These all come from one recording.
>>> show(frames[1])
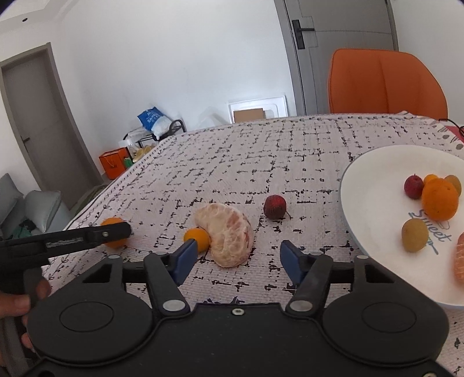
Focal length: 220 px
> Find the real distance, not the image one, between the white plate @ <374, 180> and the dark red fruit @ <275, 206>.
0.109 m
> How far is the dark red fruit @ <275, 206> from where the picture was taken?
0.204 m
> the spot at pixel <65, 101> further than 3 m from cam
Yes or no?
no
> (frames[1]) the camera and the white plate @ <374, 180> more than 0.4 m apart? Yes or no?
no
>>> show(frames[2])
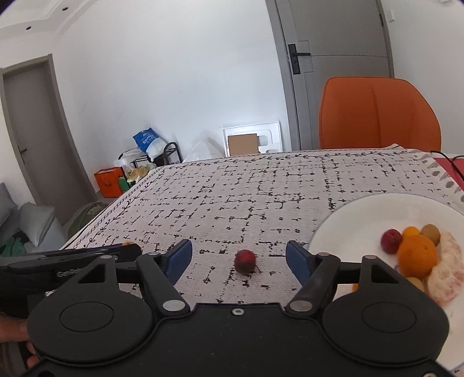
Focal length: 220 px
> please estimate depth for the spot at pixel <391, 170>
0.308 m
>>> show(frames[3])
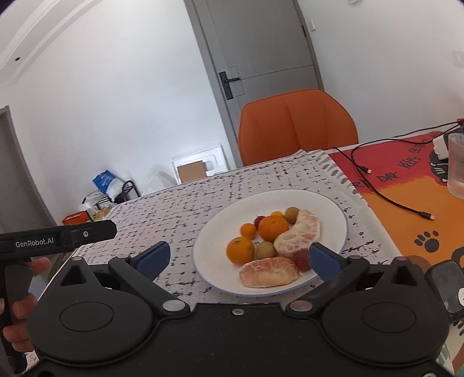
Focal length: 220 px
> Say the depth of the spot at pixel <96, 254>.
0.397 m
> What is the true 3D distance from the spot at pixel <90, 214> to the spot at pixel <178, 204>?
2.017 m
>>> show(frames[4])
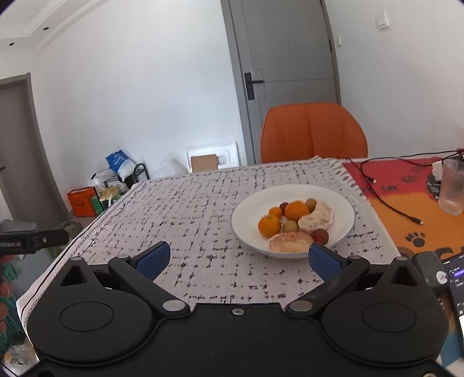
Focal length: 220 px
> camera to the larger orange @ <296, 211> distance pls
0.349 m
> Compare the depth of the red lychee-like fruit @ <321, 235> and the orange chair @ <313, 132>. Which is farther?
the orange chair
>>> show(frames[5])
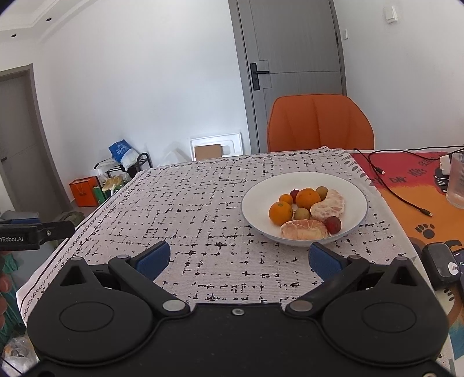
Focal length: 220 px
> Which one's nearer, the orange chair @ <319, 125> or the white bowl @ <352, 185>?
the white bowl
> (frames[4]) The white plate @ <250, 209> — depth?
0.401 m
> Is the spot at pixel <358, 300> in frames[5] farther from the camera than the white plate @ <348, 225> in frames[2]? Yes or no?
no
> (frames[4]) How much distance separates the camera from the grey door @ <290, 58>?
1.497 m
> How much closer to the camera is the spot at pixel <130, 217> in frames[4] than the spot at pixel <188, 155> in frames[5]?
1.493 m
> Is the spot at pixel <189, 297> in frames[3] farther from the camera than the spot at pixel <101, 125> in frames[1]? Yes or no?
no
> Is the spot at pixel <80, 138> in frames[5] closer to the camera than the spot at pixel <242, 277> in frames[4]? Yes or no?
no
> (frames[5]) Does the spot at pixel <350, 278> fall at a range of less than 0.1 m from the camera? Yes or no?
yes
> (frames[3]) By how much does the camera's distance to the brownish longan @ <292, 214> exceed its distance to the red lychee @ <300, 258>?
0.077 m
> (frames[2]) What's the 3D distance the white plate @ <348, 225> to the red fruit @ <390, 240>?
0.049 m
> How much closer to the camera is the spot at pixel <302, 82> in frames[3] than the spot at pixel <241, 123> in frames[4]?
0.249 m
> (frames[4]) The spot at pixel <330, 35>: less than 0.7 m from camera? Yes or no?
no
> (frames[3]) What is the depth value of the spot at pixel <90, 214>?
1.914 m
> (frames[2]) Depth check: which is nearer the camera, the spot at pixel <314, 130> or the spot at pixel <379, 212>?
the spot at pixel <379, 212>
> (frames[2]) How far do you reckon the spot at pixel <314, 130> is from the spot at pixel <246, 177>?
1.351 m
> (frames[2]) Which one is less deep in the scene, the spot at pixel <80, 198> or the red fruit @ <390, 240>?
the red fruit @ <390, 240>
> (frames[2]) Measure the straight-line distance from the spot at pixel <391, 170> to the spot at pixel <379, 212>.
0.165 m
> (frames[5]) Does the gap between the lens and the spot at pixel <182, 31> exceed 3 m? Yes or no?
no
